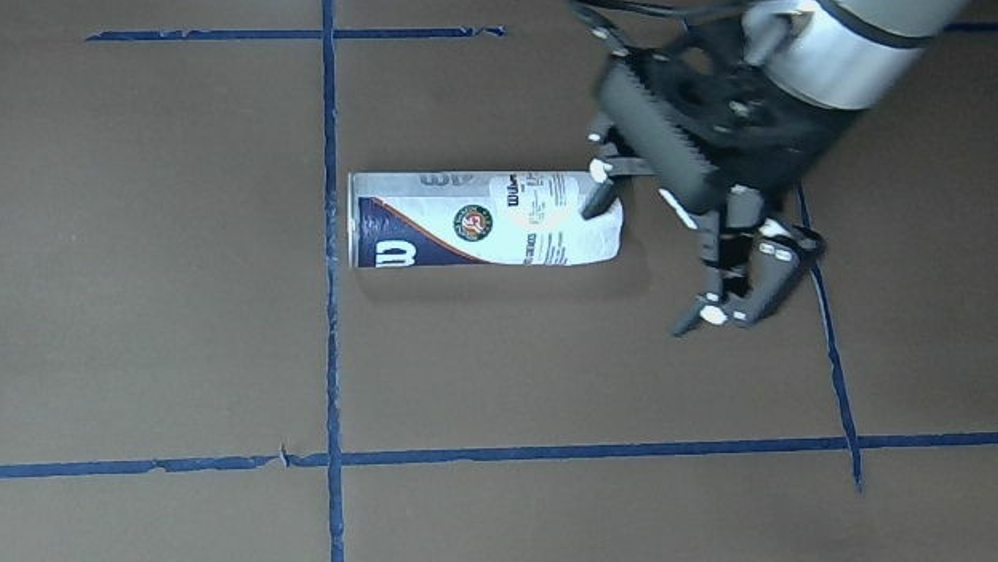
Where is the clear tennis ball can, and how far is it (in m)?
(395, 220), 0.843 m
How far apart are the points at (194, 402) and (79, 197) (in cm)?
21.0
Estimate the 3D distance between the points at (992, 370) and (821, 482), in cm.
18.0
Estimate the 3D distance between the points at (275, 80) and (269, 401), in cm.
30.0
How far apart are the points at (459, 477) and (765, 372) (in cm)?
26.3
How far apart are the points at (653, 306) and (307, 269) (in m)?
0.28
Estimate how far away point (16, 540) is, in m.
0.80
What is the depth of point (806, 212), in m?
0.94
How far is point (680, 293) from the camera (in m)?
0.91
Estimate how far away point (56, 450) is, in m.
0.83
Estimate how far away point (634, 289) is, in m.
0.91
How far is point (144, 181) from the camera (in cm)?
92.3
